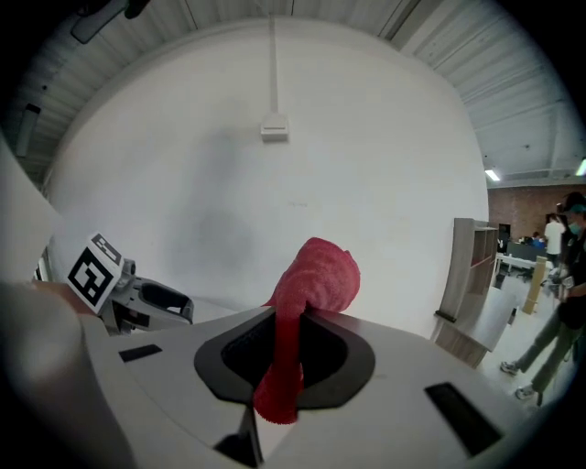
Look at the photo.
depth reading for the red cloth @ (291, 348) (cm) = 8.7
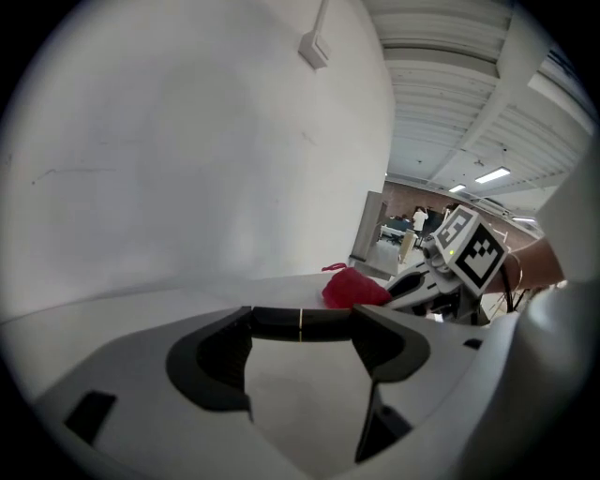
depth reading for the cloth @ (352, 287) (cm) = 21.8
